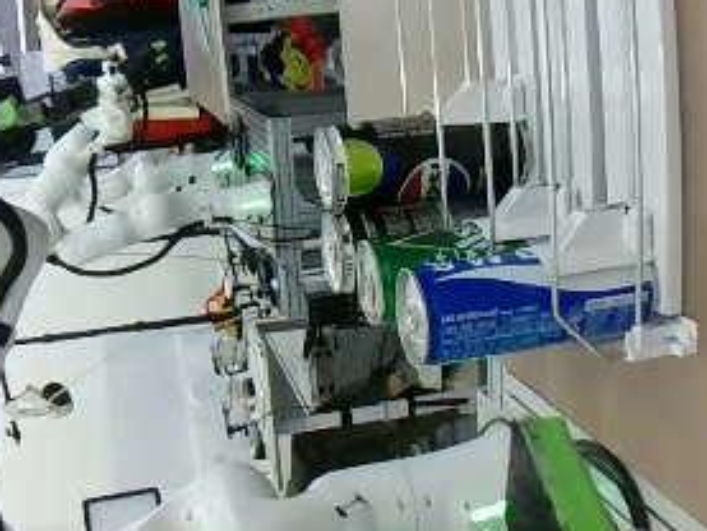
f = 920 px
Prompt: How far into the scene is pixel (401, 284), counting from the camera? A rough figure will do. Don't use digits.
Response: Nineteen inches

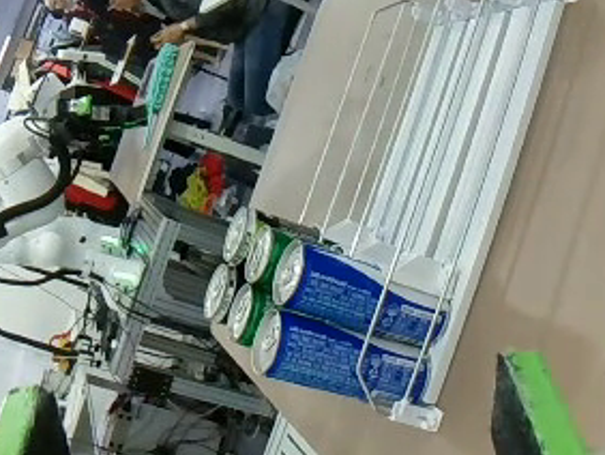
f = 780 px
Prompt: How far into the scene is pixel (359, 43), counting from the camera? A rough figure will do. Don't use digits.
Response: Forty inches

